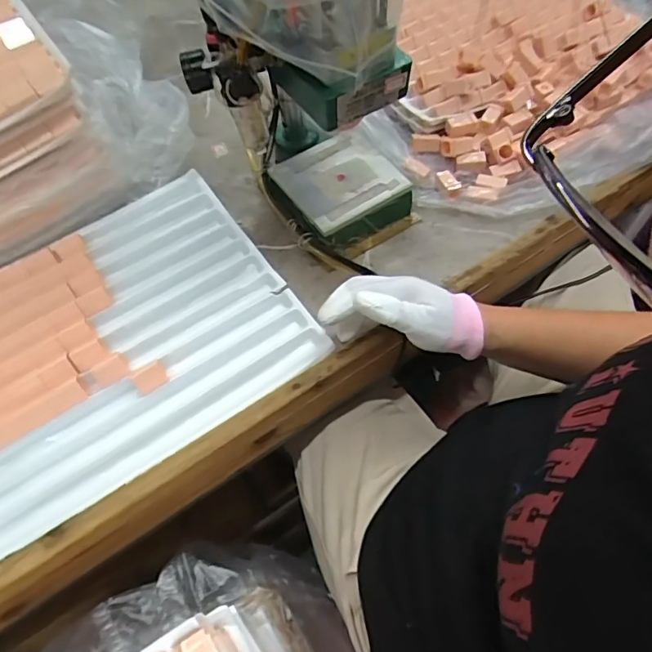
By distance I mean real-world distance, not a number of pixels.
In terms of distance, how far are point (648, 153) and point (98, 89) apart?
65.0 centimetres

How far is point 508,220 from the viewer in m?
0.59

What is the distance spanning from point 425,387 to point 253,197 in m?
0.42

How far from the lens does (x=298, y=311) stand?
0.52 m

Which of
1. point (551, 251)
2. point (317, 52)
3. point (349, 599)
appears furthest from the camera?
point (551, 251)

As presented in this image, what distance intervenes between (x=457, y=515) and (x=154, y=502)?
0.26 m

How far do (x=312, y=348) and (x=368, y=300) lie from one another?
12.0 centimetres

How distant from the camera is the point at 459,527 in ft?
1.15

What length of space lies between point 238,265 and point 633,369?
15.67 inches

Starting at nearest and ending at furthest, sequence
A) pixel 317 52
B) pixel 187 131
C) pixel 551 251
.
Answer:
pixel 317 52
pixel 551 251
pixel 187 131

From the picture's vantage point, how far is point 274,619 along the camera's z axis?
56.1 cm

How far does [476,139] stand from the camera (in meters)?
0.62

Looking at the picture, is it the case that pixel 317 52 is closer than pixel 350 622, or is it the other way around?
pixel 317 52

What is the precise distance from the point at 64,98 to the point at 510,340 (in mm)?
498

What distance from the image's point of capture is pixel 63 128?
51.9cm

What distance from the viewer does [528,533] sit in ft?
0.82

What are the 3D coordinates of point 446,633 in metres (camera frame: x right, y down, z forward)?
(0.082, 0.210, 0.340)

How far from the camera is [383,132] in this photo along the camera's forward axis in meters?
0.61

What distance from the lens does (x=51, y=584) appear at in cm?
44.0

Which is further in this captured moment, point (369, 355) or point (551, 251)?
point (551, 251)

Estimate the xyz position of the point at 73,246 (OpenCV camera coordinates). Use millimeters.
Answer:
(-288, -91, 568)

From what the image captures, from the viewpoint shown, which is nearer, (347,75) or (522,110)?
(347,75)

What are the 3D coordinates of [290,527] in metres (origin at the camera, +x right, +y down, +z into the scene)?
(-0.064, 0.364, 0.902)
